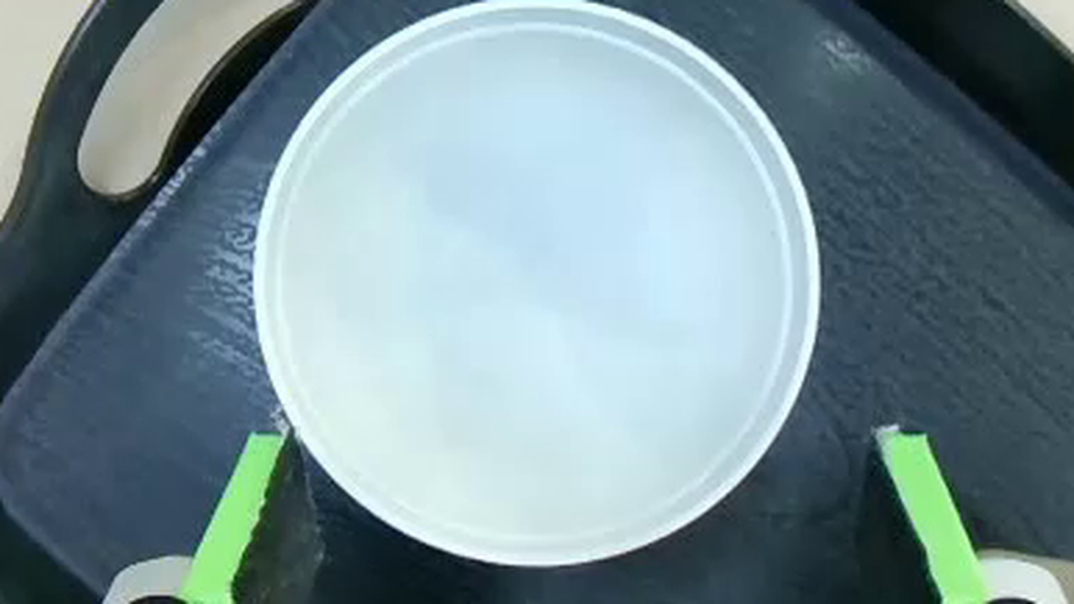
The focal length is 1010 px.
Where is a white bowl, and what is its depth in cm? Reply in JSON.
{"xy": [541, 276], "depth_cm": 24.2}
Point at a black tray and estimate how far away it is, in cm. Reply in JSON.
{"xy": [1005, 282], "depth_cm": 26.8}
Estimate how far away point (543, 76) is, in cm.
21.9
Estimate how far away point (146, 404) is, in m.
0.234
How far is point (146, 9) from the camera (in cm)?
22.0
